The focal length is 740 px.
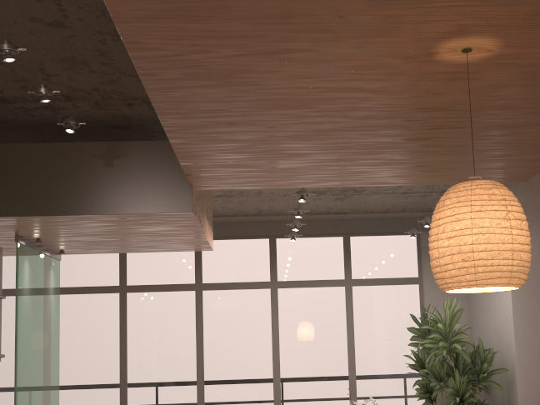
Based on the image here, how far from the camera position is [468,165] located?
16.9 ft

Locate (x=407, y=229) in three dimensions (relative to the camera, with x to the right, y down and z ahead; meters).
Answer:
(1.90, 0.37, 10.09)

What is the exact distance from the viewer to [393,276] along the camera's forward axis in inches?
394

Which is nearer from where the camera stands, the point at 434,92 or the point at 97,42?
the point at 434,92

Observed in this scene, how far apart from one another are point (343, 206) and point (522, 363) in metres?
4.19

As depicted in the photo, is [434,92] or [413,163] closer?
[434,92]

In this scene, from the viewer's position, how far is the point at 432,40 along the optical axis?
3081 millimetres

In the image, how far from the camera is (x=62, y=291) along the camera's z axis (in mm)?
9943

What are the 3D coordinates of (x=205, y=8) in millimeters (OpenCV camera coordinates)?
(-234, -706, 2773)

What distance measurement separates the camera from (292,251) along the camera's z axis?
10067 millimetres

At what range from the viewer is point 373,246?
10.1 metres

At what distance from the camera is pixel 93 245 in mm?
7198

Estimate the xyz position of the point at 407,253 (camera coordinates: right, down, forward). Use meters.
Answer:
(1.90, 0.71, 10.07)

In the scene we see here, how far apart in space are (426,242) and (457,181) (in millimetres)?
4587

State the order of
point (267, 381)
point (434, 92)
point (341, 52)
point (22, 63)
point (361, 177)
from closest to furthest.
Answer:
1. point (341, 52)
2. point (434, 92)
3. point (22, 63)
4. point (361, 177)
5. point (267, 381)

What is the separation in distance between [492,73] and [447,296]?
6914 millimetres

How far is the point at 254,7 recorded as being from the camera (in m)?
2.77

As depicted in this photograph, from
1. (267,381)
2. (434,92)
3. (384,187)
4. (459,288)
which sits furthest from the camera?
(267,381)

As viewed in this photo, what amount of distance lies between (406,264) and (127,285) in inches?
150

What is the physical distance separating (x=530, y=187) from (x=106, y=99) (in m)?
3.24

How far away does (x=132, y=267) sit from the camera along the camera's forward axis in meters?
10.0

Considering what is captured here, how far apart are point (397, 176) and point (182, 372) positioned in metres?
5.39

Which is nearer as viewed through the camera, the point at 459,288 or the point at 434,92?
the point at 459,288
